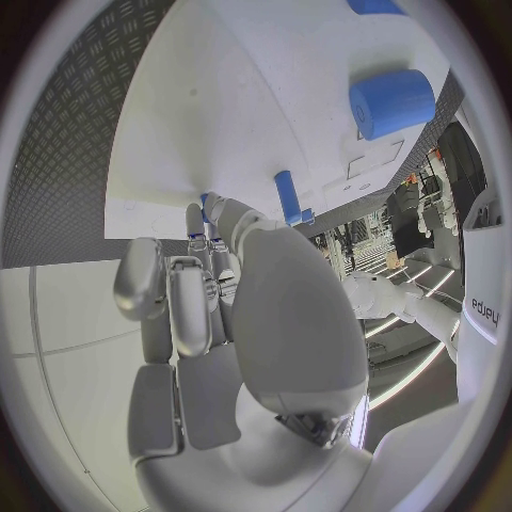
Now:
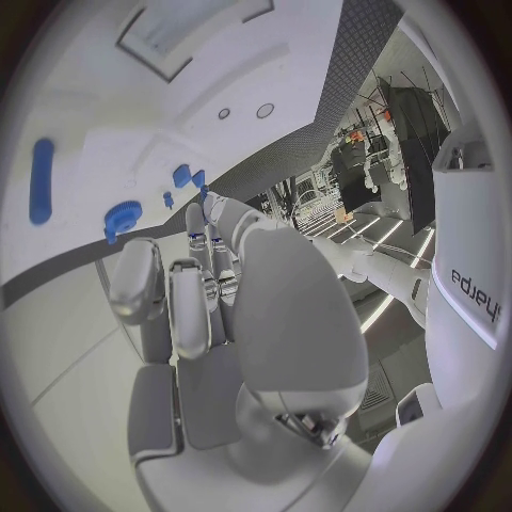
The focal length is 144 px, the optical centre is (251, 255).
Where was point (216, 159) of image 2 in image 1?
[324, 206]
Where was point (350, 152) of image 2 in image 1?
[404, 193]
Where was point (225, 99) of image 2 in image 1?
[351, 179]
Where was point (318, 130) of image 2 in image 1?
[386, 189]
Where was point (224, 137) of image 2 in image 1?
[337, 195]
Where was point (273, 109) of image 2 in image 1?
[368, 183]
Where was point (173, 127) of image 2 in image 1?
[322, 186]
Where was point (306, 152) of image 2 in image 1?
[373, 202]
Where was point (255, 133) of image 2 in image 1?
[352, 194]
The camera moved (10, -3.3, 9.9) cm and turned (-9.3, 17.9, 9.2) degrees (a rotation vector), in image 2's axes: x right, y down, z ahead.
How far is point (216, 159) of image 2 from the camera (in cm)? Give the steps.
In image 1: (324, 206)
Lens distortion: too large to triangulate
Depth ≈ 19.4 cm
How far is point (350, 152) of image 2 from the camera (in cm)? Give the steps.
In image 1: (404, 193)
Lens distortion: too large to triangulate
Depth ≈ 135.6 cm
